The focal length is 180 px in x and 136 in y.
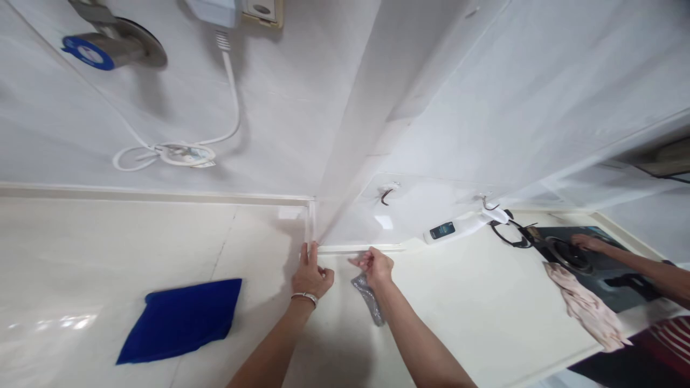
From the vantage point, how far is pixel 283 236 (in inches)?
19.49

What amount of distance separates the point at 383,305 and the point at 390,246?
0.605ft

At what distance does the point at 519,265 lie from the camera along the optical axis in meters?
0.666

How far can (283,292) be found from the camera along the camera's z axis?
0.397 meters

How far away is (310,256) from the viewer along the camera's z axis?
0.423 meters

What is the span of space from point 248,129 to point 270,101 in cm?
7.9

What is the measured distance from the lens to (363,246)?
0.481m

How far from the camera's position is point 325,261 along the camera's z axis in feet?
1.572

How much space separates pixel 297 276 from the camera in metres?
0.395

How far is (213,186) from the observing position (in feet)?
1.464

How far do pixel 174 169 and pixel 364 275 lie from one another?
55.6 cm

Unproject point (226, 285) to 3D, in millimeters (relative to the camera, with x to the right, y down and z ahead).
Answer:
(-266, 259, 377)

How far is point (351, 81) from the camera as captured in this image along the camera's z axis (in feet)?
0.893

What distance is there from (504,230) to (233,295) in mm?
1045

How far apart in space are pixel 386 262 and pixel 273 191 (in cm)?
38.8

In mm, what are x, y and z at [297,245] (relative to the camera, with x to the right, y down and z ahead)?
(-144, 184, 481)

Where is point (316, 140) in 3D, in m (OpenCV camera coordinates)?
(-0.070, -0.145, 0.364)
